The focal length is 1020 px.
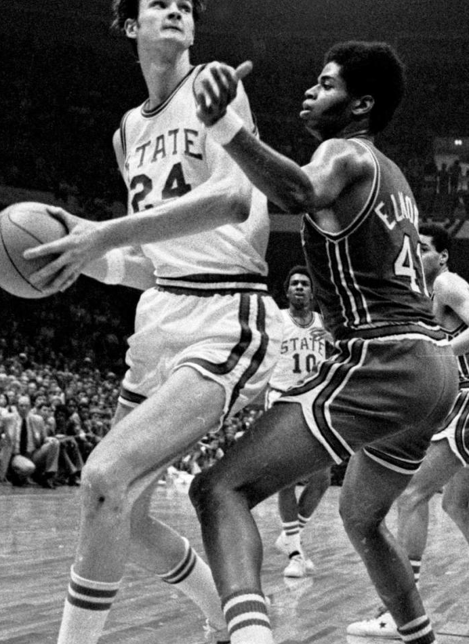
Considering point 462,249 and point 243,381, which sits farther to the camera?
point 462,249

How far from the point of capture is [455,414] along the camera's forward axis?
5267 mm

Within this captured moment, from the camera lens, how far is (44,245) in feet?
8.92

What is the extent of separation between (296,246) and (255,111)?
13.9 ft

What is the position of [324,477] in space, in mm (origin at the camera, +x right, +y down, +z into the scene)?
(685, 1187, 7769)

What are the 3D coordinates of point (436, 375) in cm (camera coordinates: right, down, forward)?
(61, 16, 307)

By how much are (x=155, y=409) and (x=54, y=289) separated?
0.43m

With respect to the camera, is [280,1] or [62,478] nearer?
[62,478]

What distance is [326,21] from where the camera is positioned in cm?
3177

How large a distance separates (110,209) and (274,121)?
6215 millimetres

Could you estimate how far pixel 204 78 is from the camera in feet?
8.34

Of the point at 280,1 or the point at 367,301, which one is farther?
the point at 280,1

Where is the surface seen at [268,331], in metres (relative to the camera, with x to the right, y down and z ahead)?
(0.11, 0.03, 3.22)

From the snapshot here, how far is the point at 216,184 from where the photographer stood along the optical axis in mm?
2964

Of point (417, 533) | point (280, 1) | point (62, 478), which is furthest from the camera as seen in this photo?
point (280, 1)

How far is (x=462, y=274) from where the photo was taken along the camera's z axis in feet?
102

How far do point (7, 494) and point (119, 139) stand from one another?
10042 mm

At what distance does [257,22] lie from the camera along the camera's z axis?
3198 cm

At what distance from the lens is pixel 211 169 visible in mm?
3257

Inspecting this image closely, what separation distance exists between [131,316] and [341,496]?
27295mm

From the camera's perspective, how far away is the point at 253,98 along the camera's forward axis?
32.3 m

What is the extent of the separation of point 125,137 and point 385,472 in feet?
4.77

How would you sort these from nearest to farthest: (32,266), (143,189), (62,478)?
(32,266), (143,189), (62,478)
